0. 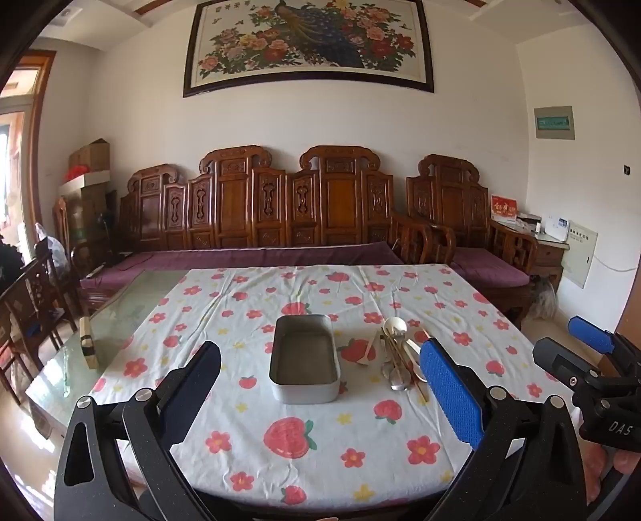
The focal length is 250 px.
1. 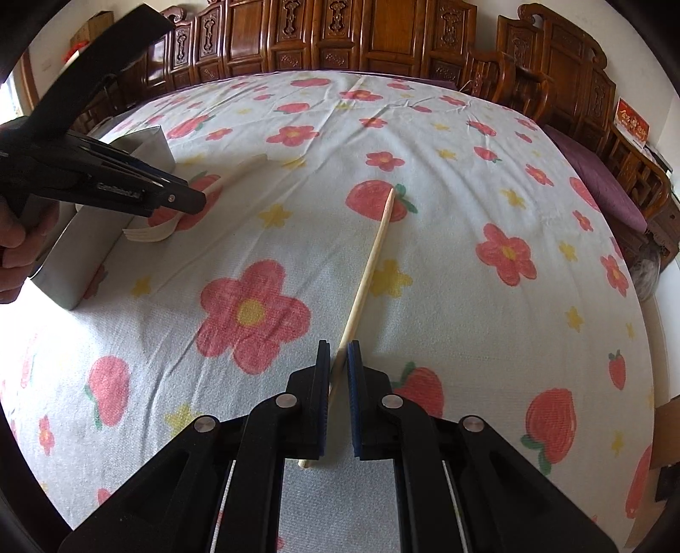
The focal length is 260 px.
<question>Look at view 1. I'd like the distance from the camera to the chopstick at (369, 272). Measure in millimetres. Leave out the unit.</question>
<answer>155</answer>
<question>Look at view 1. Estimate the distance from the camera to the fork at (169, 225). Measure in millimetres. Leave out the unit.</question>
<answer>177</answer>
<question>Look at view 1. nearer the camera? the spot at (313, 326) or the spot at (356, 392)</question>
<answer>spot at (356, 392)</answer>
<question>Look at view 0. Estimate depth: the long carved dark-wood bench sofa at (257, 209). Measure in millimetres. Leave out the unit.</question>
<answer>1522</answer>
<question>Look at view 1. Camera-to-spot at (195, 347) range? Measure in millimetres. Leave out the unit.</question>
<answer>129</answer>
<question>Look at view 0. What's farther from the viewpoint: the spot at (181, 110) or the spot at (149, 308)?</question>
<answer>spot at (181, 110)</answer>
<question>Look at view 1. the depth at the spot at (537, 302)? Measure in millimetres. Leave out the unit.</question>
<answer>143</answer>
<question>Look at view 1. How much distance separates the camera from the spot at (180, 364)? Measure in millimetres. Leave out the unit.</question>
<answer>124</answer>
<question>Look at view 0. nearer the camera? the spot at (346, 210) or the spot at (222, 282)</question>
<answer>spot at (222, 282)</answer>
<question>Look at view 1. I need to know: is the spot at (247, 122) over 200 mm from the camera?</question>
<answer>yes</answer>
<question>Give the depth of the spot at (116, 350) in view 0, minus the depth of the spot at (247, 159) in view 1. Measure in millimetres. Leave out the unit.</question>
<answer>228</answer>
